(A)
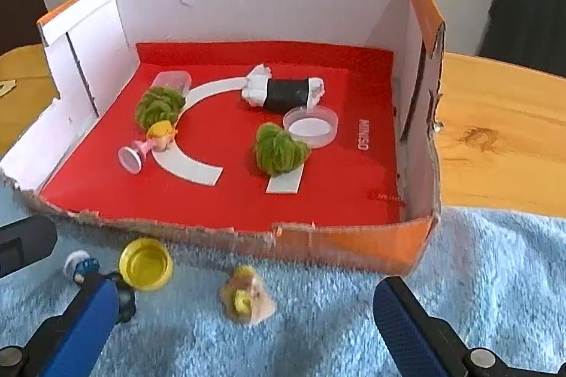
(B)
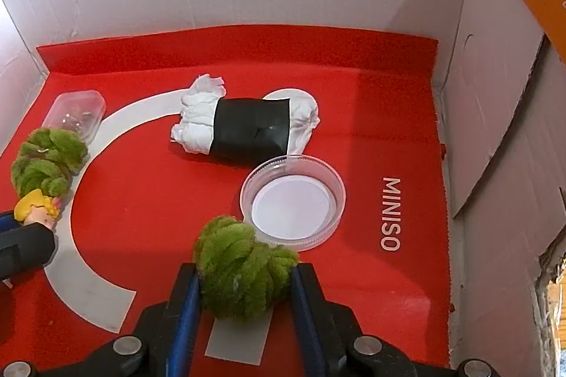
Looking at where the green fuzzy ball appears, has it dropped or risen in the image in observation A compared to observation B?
risen
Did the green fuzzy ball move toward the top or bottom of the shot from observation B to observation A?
top
